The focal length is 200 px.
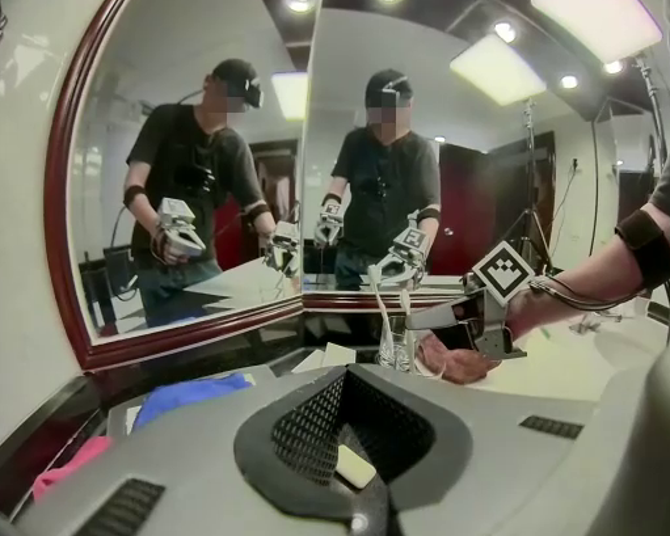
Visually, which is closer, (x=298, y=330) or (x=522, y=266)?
(x=522, y=266)

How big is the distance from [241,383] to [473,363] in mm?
407

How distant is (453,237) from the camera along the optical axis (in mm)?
1676

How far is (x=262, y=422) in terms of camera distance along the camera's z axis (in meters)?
0.053

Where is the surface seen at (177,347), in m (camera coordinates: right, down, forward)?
(-0.235, 0.120, 0.242)

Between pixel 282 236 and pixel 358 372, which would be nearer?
pixel 358 372

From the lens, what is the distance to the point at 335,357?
0.369 m

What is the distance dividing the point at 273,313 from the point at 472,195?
2.082m

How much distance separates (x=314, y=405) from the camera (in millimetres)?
72

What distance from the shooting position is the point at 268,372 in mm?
304

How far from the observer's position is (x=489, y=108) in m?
1.233

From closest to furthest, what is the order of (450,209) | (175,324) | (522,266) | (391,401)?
(391,401), (522,266), (175,324), (450,209)

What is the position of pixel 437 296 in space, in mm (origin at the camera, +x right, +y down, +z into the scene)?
(233, 67, 418)

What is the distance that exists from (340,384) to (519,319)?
0.282m

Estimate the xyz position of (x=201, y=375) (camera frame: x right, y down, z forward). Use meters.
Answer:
(-0.224, 0.180, 0.274)

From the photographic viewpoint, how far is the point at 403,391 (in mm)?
70

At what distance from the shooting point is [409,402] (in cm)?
6.0

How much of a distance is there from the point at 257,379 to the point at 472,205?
2146 millimetres

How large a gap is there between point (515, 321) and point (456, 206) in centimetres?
180.4

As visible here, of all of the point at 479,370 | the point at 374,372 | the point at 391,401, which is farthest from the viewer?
the point at 479,370

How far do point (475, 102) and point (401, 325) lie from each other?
2.174 meters

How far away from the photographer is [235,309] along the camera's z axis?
1.008ft

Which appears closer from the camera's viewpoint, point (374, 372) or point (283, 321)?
point (374, 372)
